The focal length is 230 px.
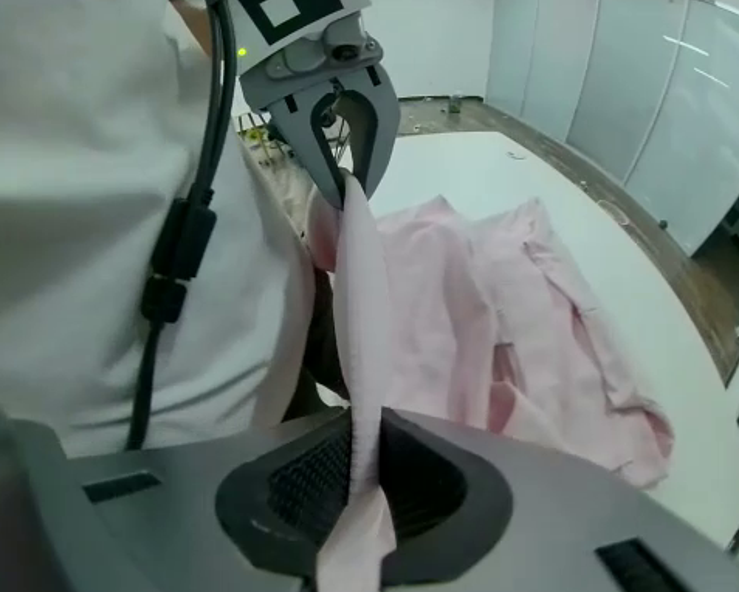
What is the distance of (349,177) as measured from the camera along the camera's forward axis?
17.9cm

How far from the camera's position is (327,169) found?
0.166 meters

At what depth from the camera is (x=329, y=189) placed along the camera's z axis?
0.577 ft

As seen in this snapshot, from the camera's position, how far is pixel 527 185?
460 mm

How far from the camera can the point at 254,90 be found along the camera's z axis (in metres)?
0.117

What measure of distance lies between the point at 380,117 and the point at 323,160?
0.057 meters

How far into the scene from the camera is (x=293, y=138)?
14.4 centimetres

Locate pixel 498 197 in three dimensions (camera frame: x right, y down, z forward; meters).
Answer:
(0.282, -0.216, 0.449)

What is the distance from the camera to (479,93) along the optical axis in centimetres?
315.1

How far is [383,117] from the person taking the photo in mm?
154

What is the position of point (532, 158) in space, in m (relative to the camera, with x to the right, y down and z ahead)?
(0.461, -0.390, 0.522)

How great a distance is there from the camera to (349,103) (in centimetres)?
15.8

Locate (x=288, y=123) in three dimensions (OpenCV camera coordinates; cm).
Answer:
(-5.7, -12.1, 13.7)
